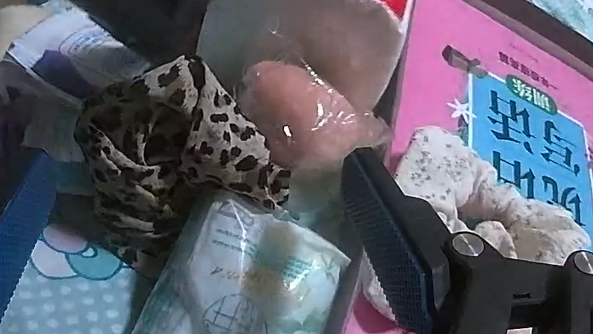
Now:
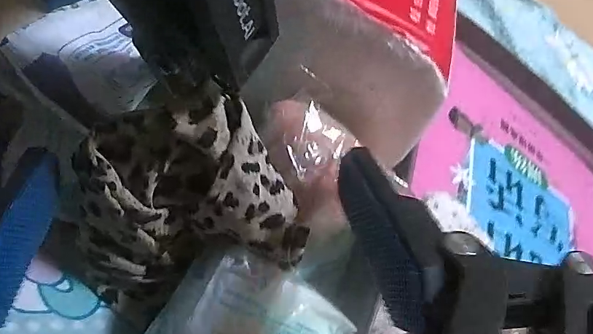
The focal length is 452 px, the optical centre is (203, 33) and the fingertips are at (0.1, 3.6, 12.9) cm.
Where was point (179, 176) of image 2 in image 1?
[164, 135]
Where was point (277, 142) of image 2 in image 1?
[263, 102]
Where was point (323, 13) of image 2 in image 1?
out of view
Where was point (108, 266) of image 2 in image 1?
[121, 227]
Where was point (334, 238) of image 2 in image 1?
[321, 184]
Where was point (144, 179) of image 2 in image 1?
[134, 141]
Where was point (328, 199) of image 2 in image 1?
[310, 148]
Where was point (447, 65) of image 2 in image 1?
[402, 5]
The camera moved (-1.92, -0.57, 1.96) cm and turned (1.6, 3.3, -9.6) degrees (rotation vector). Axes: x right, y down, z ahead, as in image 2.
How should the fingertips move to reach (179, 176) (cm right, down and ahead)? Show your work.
Same point in image 1: (164, 135)
Lens distortion: small
Without the rotation = (164, 135) rotated by (-1.6, -3.3, 9.6) degrees = (120, 139)
Disparity in x = 120 - 179 = -59 px
Pixels from centre = 120 - 203 = -83 px
Depth = (focal length * move right - pixels from centre * move ahead) / disparity = (452 * (-1.92) - (-83) * 1.96) / (-59) = (-867.84 - (-162.68)) / (-59) = -705.16 / (-59) = 12.0 cm
Right of the camera = (x - centre x) * depth / focal length = (179 - 203) * 12.0 / 452 = -0.6 cm
Down from the camera = (y - centre y) * depth / focal length = (176 - 33) * 12.0 / 452 = 3.8 cm
From the fingertips = (right, down, depth) - fingertips = (-0.6, 3.8, 12.0) - (0.1, 3.6, 12.9) = (-0.7, 0.2, -0.9) cm
Between the fingers? yes
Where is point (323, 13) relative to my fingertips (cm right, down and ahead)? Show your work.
Same point in image 1: out of view, so can't triangulate
Depth: about 14.0 cm
Right of the camera = (x - centre x) * depth / focal length = (323 - 203) * 14.0 / 452 = 3.7 cm
Down from the camera = (y - centre y) * depth / focal length = (13 - 33) * 14.0 / 452 = -0.6 cm
From the fingertips = (right, down, depth) - fingertips = (3.7, -0.6, 14.0) - (0.1, 3.6, 12.9) = (3.6, -4.2, 1.1) cm
Between the fingers? no
